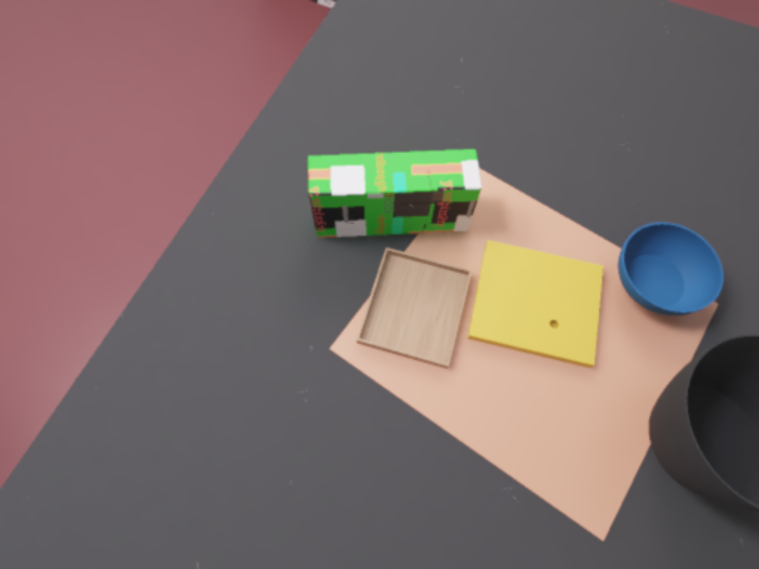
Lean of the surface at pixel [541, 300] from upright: 90 degrees
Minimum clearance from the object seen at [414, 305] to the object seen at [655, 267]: 123 millimetres
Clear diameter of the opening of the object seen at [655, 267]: 80 millimetres
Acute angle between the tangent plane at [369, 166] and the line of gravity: 90 degrees
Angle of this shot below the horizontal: 67 degrees
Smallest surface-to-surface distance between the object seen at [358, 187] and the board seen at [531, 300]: 21 millimetres
